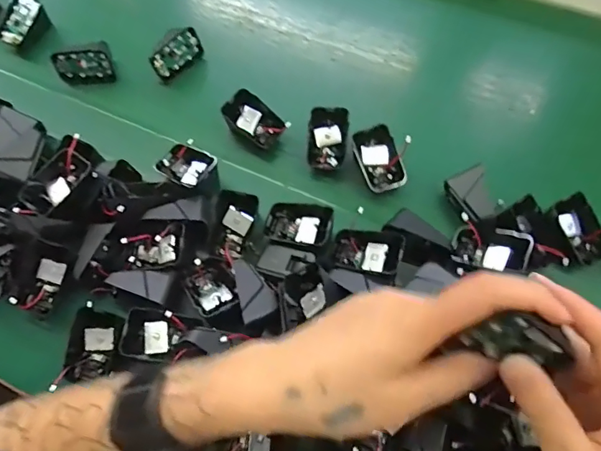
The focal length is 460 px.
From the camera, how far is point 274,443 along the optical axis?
0.388 m

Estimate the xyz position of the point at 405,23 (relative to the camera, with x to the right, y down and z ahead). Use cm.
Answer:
(24.9, -48.0, 109.6)

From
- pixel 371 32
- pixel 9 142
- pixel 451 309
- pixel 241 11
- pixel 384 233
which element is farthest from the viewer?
pixel 371 32

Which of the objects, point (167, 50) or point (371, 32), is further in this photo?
point (371, 32)

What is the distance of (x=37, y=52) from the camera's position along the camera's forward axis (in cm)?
62.8

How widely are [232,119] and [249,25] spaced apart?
181 mm

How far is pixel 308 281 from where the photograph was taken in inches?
15.94

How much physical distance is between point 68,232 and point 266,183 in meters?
0.209

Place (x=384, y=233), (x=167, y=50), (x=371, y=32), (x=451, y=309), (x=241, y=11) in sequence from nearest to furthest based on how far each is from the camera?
(x=451, y=309) < (x=384, y=233) < (x=167, y=50) < (x=241, y=11) < (x=371, y=32)

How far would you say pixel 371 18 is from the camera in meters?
1.137

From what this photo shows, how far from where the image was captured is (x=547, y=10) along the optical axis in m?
0.844

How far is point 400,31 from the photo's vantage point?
1.112 meters

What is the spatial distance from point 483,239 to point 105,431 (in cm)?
36.4

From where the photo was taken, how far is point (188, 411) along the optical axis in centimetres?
24.5

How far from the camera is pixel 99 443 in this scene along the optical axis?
26.0 cm

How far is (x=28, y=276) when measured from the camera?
45.8 cm

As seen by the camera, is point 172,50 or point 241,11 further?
point 241,11

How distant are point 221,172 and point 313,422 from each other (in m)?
0.336

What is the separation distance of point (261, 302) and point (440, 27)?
0.891m

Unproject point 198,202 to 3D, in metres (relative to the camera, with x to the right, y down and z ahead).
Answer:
(-0.103, -0.023, 0.466)

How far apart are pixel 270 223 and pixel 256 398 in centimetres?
25.6

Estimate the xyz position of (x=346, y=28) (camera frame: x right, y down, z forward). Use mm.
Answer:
(118, -506, 1187)

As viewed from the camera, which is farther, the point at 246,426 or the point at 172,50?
the point at 172,50
